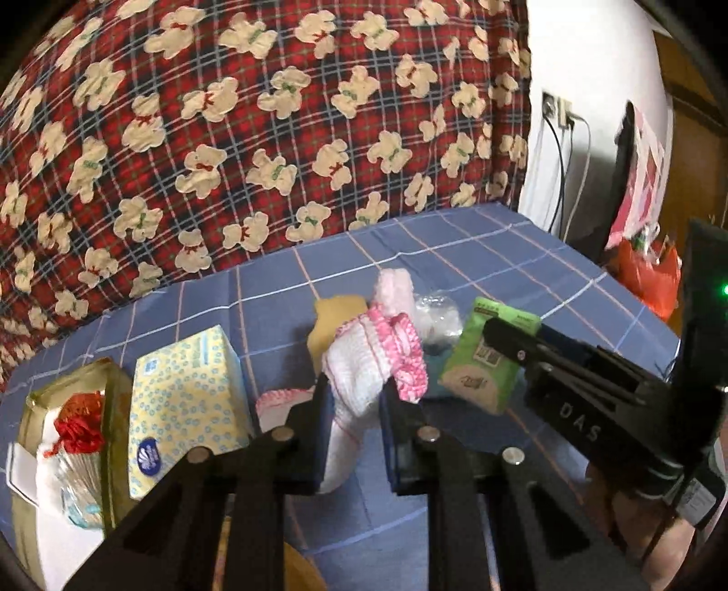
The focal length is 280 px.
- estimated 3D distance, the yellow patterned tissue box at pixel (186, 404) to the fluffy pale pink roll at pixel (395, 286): 17 centimetres
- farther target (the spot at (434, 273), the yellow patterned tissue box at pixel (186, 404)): The spot at (434, 273)
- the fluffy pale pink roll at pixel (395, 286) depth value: 21 centimetres
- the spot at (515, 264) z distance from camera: 34 centimetres
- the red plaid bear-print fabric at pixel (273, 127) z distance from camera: 29 centimetres
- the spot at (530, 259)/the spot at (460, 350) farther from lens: The spot at (530, 259)
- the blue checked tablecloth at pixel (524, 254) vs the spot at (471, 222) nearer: The blue checked tablecloth at pixel (524, 254)
